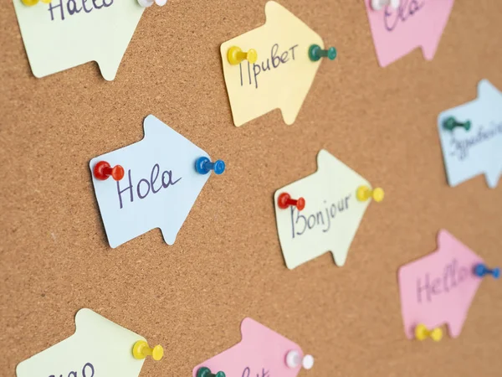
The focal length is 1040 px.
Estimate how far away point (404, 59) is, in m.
0.607
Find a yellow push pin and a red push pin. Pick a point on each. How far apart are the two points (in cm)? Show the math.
Yellow push pin: at (146, 351), depth ≈ 49.8 cm
Red push pin: at (108, 171), depth ≈ 47.4 cm
Difference in the image plane ≈ 8.7 cm
Depth difference = 49.8 - 47.4 = 2.4 cm
Straight-line distance = √(difference in the image plane² + depth difference²) = √(8.7² + 2.4²) = 9.0 cm
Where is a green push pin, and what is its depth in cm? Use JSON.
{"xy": [321, 53], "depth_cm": 55.1}
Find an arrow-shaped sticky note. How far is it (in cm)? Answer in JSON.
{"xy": [150, 185], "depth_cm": 49.5}
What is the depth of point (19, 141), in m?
0.453
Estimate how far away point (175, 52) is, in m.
0.499
